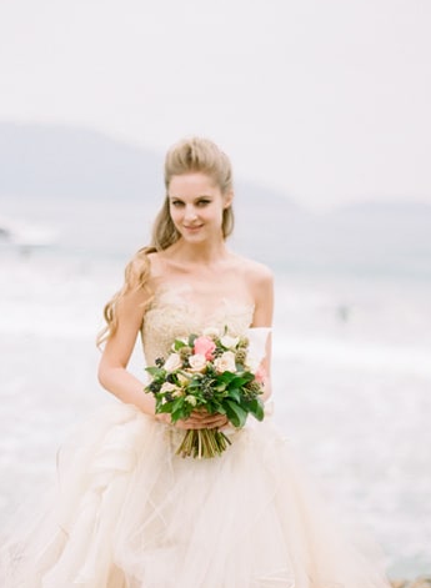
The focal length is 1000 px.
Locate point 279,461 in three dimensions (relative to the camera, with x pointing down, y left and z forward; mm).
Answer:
(453, -173, 2675)

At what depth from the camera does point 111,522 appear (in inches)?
98.3

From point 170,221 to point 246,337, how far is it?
46 cm

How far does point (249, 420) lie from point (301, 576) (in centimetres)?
46

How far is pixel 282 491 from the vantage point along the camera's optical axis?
8.57 feet

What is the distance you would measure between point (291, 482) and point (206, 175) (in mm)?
865

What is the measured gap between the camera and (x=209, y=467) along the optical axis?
8.48 ft

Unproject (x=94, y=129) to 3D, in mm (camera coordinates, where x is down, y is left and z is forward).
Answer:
(-4947, 3658, 30421)

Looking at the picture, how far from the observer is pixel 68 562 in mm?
2456

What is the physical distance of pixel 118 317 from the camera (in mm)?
2771

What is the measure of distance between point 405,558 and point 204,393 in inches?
184

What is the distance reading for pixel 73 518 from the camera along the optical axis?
2.59 meters

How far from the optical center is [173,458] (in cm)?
260

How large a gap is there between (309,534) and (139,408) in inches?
22.5

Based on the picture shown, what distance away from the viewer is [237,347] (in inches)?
99.3

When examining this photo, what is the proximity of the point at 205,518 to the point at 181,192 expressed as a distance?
880 millimetres

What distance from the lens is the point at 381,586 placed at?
8.91ft

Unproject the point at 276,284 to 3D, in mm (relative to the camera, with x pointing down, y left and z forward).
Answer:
(-195, -1238, 20294)
